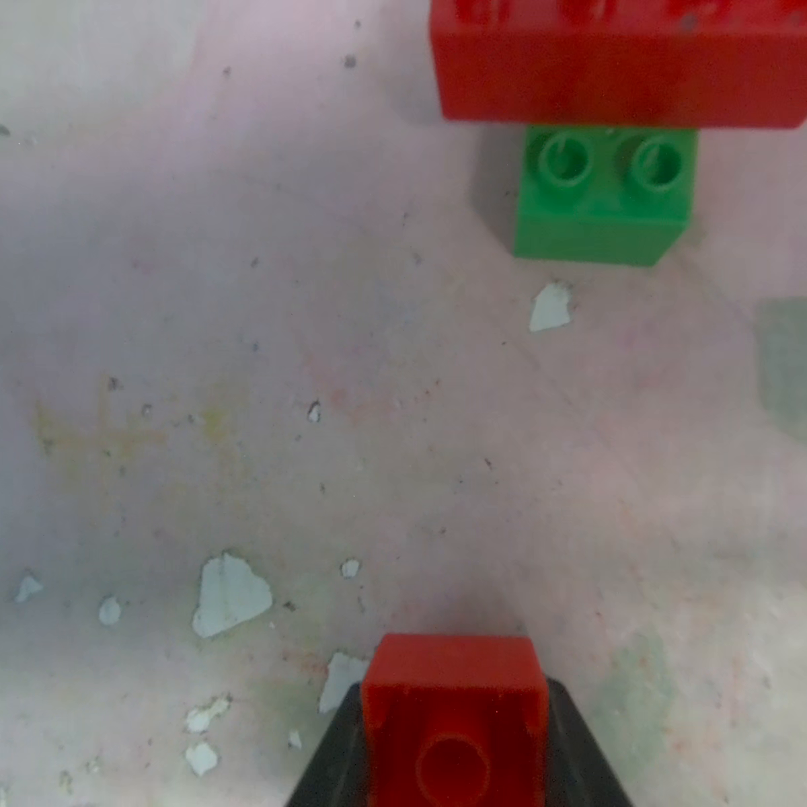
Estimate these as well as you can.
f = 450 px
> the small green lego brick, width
roughly 2.9cm
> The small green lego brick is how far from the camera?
roughly 7.7cm
